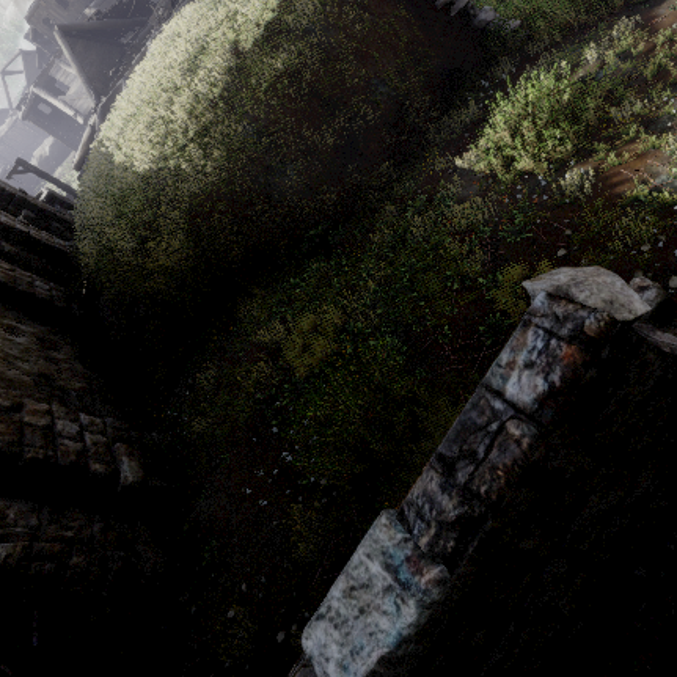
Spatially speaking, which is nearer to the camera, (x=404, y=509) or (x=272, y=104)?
(x=404, y=509)

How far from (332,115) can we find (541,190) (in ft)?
11.6

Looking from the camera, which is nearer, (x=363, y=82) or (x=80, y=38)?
(x=363, y=82)

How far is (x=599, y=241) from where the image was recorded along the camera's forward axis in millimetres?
5041

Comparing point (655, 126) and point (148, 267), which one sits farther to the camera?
point (148, 267)

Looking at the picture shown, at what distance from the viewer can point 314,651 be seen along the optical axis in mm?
2534

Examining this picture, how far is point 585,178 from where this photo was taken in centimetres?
547

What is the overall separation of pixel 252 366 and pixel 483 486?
4.74 metres

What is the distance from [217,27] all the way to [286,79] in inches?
83.4

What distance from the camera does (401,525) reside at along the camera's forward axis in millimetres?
2476

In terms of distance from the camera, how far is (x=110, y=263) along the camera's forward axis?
28.5 feet

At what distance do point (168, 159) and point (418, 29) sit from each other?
14.9ft

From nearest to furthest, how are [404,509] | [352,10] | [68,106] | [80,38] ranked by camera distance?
1. [404,509]
2. [352,10]
3. [80,38]
4. [68,106]

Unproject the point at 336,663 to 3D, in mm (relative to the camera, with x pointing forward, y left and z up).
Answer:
(2427, -5, -1422)

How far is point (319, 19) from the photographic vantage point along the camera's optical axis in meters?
7.18

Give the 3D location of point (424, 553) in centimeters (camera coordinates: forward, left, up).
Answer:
(234, -39, -94)

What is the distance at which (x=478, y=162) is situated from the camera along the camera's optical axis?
684 cm

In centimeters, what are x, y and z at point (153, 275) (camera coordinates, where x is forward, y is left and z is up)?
(819, 295, 105)

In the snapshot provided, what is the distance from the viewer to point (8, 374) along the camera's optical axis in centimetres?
721

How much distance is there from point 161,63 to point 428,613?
10964 millimetres

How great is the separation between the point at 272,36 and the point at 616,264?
6.09m

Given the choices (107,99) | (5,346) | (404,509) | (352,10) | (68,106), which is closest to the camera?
(404,509)

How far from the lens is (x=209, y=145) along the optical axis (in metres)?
7.66
